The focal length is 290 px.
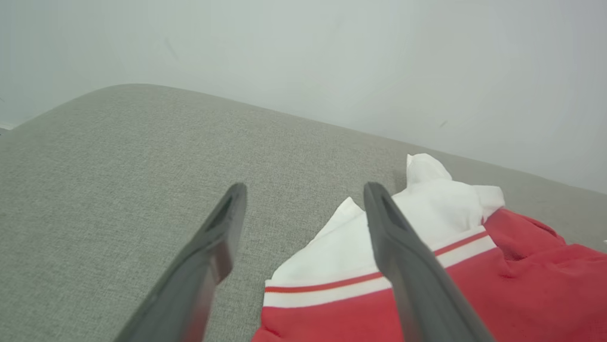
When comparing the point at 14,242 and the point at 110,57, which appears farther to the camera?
the point at 110,57

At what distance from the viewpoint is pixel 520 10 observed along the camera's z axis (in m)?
0.496

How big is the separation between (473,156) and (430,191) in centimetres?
50.4

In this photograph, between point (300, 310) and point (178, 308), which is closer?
point (178, 308)

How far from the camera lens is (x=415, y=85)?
1.895 feet

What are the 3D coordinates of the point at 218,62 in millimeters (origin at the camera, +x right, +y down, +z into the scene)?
(-171, -219, 589)

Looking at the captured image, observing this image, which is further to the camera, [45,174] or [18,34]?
[18,34]

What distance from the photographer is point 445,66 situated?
1.815 ft

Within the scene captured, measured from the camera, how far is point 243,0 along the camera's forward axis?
20.85 inches

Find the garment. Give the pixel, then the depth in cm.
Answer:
[508, 299], 18.0 cm

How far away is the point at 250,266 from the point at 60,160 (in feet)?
0.702

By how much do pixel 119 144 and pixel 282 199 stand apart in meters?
0.184

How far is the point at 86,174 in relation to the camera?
0.253 m

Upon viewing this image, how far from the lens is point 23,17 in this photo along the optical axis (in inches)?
22.66

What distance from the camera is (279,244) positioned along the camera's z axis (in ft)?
0.749

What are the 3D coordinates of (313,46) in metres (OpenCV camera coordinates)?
(0.020, -0.236, 0.558)

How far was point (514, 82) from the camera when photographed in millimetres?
556

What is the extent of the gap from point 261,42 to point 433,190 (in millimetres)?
464
